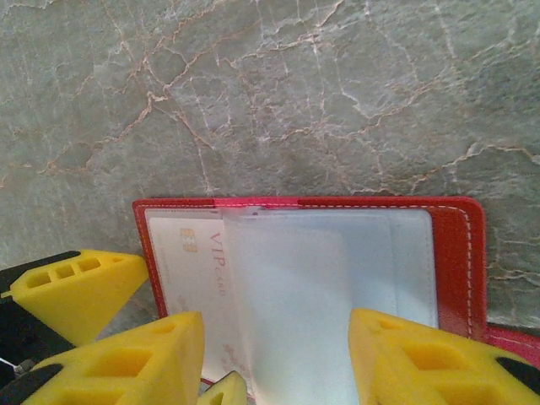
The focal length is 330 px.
Out of point (432, 144) and point (386, 384), which is closer in? Answer: point (386, 384)
How far back from the lens is point (357, 144)? (in cm) Just the number. Answer: 10.7
How far off is point (149, 314) from whoever took this picture? (in cm) Just the number. Answer: 20.9
I'm trying to figure out if point (155, 356) or point (311, 116) is closer to the camera. Which? Answer: point (155, 356)
Quick one: depth of point (197, 132)? (in cm) Just the number. Answer: 14.5
Find the real distance, not the image one, between point (155, 356) and point (311, 116). (in cm) Just the number. Answer: 8.5
